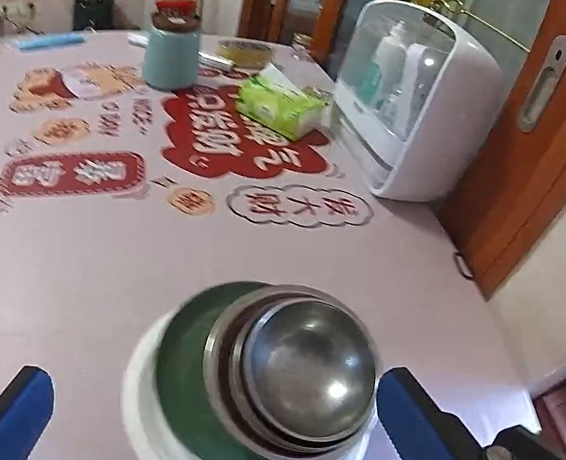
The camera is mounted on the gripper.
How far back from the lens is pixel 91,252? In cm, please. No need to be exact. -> 40 cm
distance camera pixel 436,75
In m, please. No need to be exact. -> 0.47 m
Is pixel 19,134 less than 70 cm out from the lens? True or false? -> True
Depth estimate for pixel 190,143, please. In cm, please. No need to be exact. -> 60 cm
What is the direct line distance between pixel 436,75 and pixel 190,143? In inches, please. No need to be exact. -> 15 in
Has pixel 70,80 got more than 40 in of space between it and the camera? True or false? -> False
